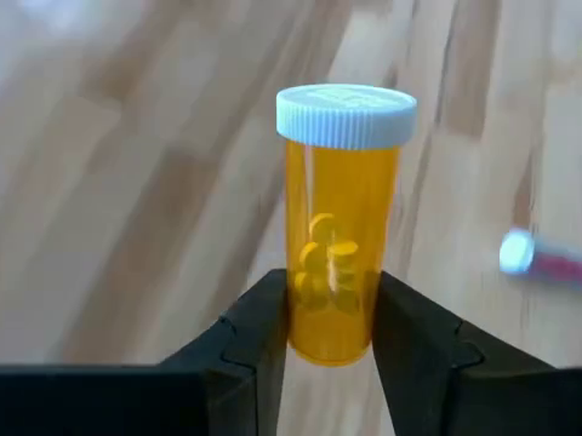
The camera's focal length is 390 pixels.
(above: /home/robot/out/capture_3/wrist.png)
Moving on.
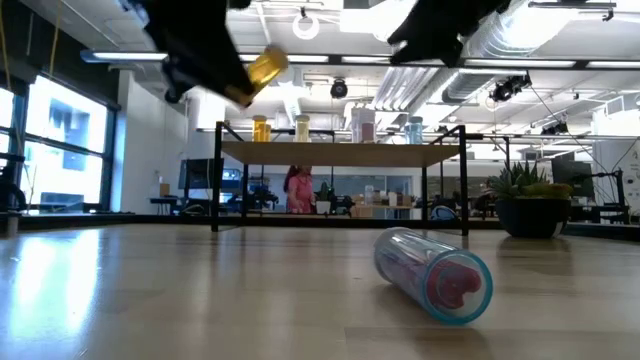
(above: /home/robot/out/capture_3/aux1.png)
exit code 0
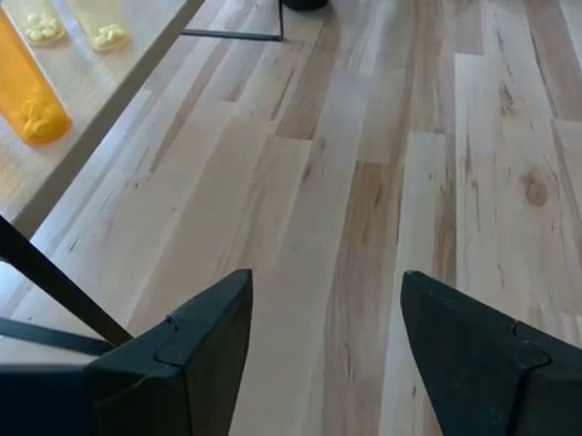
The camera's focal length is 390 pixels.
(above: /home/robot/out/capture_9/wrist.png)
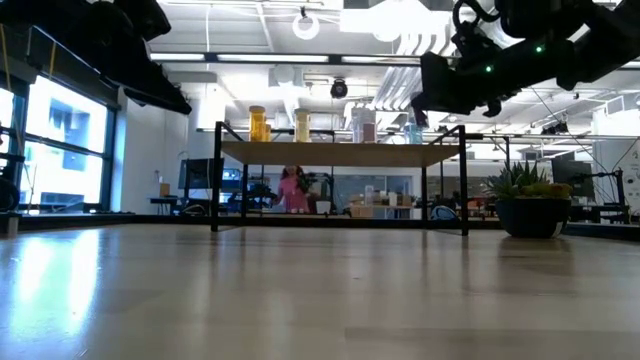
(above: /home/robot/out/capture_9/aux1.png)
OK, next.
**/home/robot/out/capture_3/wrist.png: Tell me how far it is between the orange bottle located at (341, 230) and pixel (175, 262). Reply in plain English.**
The orange bottle located at (341, 230) and pixel (175, 262) are 18.6 cm apart.

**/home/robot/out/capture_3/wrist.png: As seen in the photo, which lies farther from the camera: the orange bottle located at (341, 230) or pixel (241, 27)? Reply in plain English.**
Of the orange bottle located at (341, 230) and pixel (241, 27), the camera is farther from pixel (241, 27).

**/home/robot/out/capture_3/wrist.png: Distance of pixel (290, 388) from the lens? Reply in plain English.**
Seen from the camera, pixel (290, 388) lies at a depth of 22.5 cm.

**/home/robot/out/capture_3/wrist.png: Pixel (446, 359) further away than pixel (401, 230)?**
no

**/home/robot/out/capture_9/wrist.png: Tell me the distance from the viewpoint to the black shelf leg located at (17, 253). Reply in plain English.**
The black shelf leg located at (17, 253) has a depth from the camera of 15.2 cm.

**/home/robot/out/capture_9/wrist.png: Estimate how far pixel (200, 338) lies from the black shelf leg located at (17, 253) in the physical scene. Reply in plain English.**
Pixel (200, 338) lies at a distance from the black shelf leg located at (17, 253) of about 12.5 cm.

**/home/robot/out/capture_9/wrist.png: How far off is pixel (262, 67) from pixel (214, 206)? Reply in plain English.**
As the crow flies, pixel (214, 206) to pixel (262, 67) is 20.8 cm.

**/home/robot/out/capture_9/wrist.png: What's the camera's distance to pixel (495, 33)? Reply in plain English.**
Pixel (495, 33) is at a depth of 47.7 cm.

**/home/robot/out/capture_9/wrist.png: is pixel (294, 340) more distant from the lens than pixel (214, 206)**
no

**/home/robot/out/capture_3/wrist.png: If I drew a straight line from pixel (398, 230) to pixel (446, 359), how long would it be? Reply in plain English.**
The distance of pixel (398, 230) from pixel (446, 359) is about 21.6 cm.

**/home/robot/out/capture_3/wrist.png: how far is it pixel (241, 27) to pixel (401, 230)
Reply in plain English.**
A straight line from pixel (241, 27) to pixel (401, 230) would be 21.6 cm long.

